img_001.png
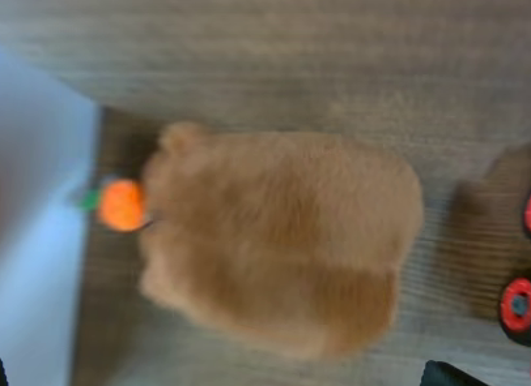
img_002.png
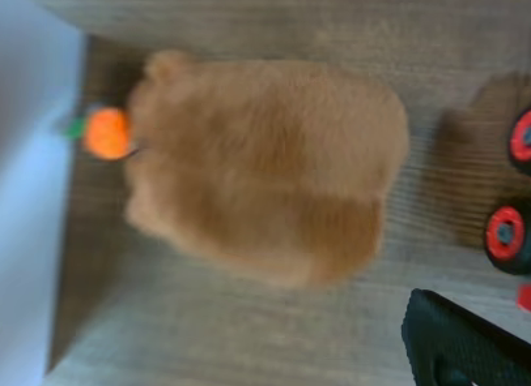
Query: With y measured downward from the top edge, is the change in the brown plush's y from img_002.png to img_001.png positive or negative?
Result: positive
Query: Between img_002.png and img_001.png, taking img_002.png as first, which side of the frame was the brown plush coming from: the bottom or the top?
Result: the top
